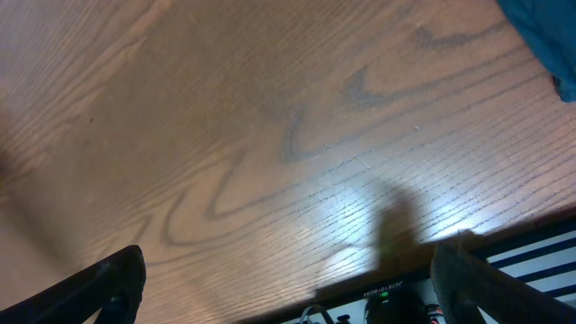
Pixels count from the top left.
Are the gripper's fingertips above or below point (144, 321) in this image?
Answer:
Above.
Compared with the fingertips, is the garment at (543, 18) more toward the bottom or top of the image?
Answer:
Top.
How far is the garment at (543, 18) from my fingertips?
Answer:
26.7 centimeters.
